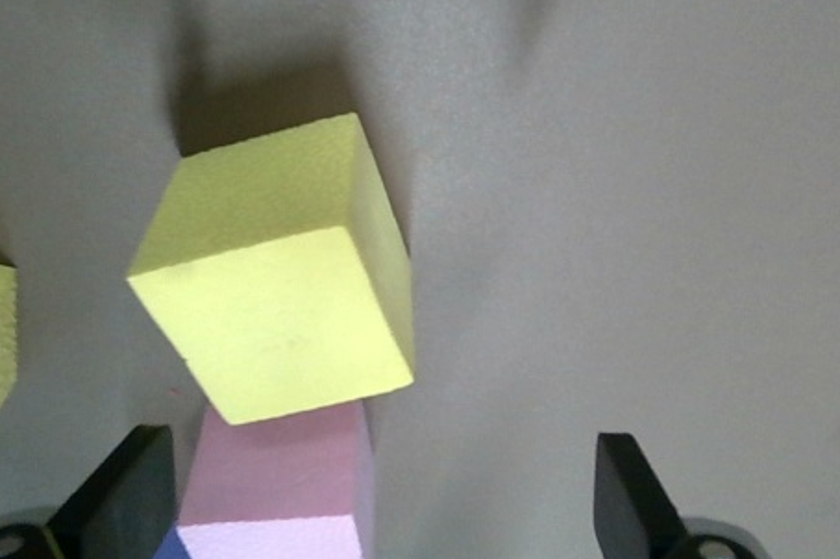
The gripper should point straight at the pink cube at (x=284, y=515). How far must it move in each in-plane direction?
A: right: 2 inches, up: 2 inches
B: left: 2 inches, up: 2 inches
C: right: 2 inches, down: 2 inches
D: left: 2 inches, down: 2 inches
D

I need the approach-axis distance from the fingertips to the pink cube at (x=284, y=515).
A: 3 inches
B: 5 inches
A

